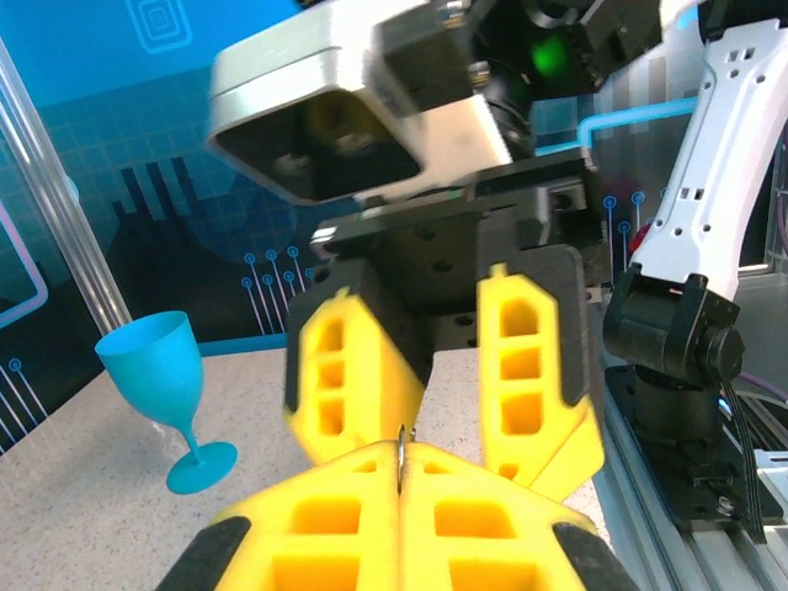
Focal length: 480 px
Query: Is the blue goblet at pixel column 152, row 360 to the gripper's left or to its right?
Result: left
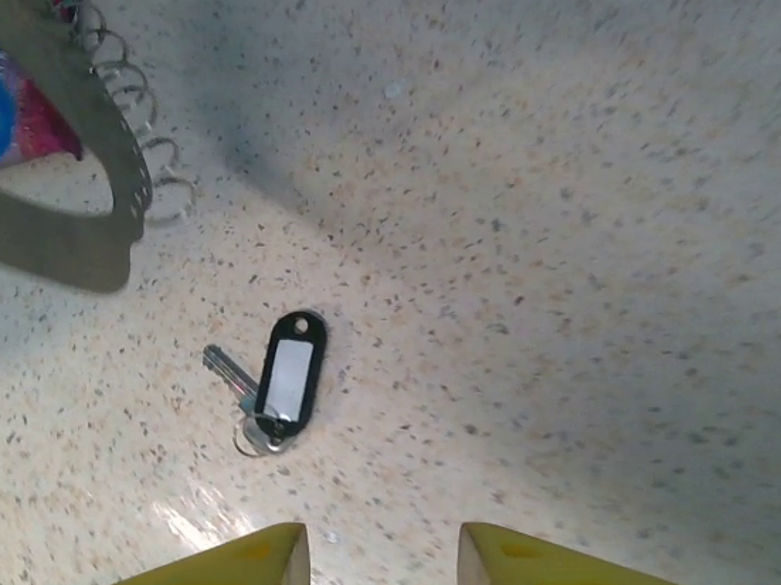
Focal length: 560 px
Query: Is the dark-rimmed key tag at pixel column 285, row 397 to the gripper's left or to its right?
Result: left
